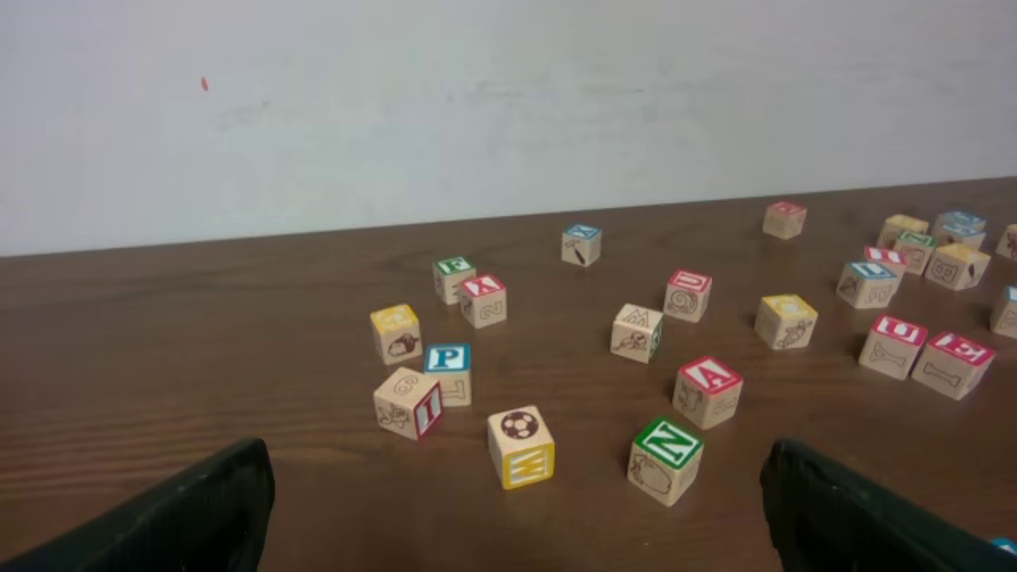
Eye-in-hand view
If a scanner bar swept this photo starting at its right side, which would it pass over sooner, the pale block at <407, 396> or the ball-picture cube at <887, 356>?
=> the ball-picture cube
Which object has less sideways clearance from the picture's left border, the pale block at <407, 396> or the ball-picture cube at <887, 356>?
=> the pale block
